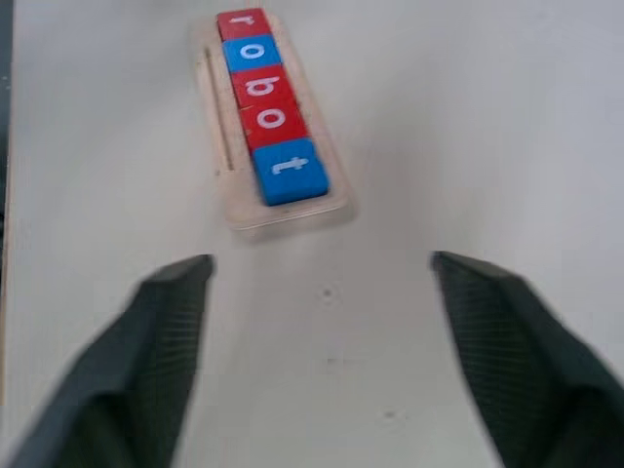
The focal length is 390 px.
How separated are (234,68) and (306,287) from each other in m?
0.14

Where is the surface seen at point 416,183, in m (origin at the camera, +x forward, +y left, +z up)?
(0.189, -0.054, 0.024)

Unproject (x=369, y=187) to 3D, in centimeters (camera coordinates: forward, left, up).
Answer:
(18.8, -3.0, 2.2)

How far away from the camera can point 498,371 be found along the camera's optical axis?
71mm

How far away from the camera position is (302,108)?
0.692ft

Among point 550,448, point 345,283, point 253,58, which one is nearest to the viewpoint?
point 550,448

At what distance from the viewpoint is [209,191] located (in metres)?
0.19

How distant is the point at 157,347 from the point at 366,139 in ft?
0.54

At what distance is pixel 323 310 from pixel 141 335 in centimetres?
10.3

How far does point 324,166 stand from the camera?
0.627ft

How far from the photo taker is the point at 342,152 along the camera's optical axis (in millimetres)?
197

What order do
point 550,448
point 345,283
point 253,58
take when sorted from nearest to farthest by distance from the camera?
1. point 550,448
2. point 345,283
3. point 253,58

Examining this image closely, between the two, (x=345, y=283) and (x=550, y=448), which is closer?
(x=550, y=448)

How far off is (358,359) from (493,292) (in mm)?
83

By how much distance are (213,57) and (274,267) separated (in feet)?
0.48

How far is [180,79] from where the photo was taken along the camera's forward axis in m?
0.22

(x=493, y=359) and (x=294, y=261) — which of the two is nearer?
(x=493, y=359)

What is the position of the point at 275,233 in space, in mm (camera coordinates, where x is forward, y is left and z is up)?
(177, 14, 0)

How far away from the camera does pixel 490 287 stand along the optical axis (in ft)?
0.25

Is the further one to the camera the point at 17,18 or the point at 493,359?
the point at 17,18

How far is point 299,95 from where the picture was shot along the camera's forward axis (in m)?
0.22

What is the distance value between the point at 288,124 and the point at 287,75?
0.131 feet

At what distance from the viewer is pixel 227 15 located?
0.832 ft
